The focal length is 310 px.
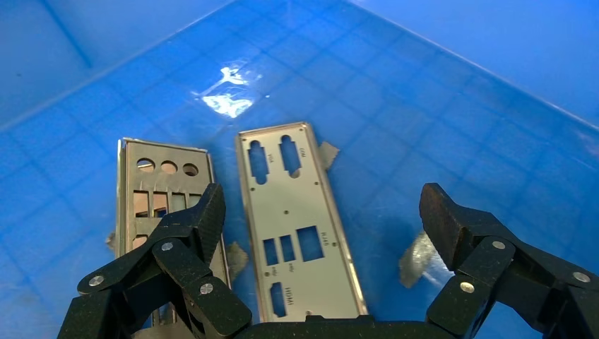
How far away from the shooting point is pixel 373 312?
0.469 feet

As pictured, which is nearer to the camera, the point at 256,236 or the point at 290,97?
the point at 256,236

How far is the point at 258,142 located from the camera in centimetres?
18.5

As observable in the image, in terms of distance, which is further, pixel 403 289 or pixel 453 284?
pixel 403 289

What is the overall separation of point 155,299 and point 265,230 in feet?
0.21

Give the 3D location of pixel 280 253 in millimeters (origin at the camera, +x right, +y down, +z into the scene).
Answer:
(-10, 40, 153)

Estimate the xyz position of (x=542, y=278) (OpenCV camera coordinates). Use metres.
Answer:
(0.074, 0.032, 0.092)

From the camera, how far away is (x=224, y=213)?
15.1cm

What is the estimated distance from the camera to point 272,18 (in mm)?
247

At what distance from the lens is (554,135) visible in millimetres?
197

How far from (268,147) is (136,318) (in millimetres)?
110

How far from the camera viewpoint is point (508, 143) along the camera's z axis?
194mm

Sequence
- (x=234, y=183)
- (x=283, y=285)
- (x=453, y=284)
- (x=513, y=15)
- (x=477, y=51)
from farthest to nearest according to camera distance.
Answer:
(x=477, y=51), (x=513, y=15), (x=234, y=183), (x=283, y=285), (x=453, y=284)

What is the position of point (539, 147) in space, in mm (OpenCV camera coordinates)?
(151, -16, 192)

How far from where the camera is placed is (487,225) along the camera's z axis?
115 mm

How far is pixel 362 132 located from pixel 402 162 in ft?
0.10

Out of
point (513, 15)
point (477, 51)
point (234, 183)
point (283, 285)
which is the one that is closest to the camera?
point (283, 285)

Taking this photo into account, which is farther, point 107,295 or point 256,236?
point 256,236

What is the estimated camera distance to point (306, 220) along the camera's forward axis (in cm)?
16.1

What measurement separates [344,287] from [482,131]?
0.14m

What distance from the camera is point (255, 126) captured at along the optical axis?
0.634 ft

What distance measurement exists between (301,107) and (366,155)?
0.05 meters

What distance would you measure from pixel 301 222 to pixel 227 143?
0.07 m
